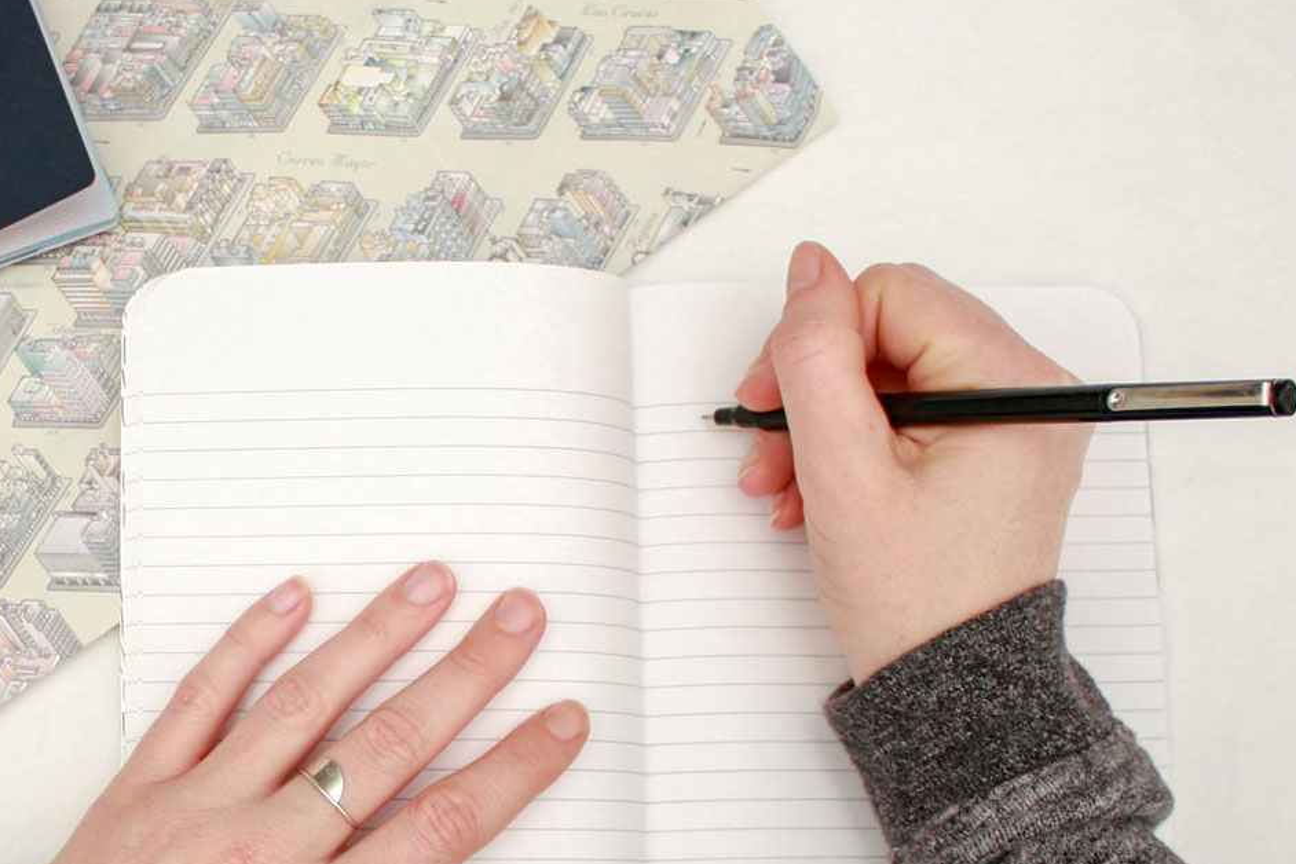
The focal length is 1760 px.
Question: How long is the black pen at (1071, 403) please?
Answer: 12.8cm

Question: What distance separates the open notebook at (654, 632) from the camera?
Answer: 46.3cm

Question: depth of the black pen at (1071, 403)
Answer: 39.5cm

